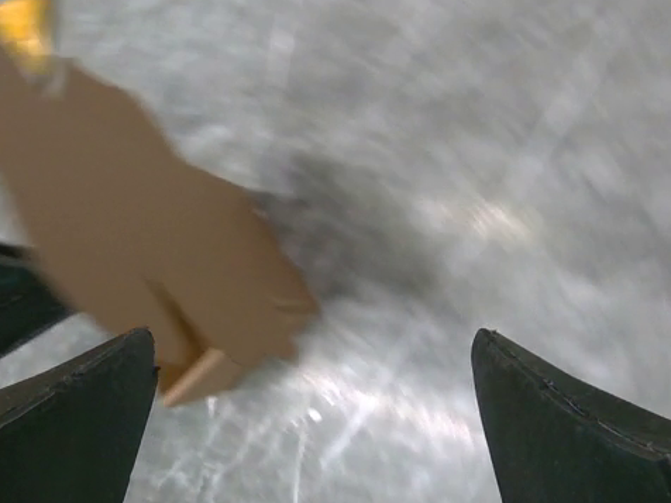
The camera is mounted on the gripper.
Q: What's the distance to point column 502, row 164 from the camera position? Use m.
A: Maybe 0.308m.
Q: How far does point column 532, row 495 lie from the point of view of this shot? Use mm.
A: 105mm.
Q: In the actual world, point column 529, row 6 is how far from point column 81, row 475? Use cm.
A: Somewhere around 31.2cm.
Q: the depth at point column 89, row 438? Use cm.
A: It's about 10.7cm away.
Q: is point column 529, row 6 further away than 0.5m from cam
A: no
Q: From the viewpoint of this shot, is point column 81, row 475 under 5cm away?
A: no
